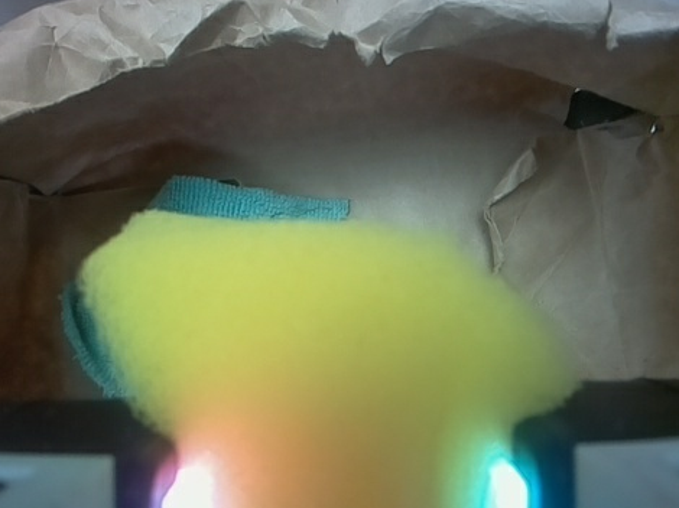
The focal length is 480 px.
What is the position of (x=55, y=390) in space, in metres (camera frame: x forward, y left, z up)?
(0.192, 0.120, -0.058)

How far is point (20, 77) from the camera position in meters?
0.106

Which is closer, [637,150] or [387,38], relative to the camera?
[387,38]

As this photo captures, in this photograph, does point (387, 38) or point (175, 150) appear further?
point (175, 150)

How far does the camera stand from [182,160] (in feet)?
0.684

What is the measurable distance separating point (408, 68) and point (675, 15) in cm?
9.2

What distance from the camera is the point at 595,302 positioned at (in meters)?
0.196

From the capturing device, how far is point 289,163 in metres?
0.212

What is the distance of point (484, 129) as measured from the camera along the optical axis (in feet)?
0.679

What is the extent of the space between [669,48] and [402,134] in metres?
0.107

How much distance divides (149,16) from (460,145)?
0.141 metres

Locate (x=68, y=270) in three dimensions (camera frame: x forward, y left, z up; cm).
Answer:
(19.9, 11.7, -0.7)

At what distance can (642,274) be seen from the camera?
0.623 feet

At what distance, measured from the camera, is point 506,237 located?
203 mm

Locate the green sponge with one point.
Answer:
(318,303)

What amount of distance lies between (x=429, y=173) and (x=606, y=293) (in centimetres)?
8.8

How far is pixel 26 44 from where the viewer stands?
0.106 metres
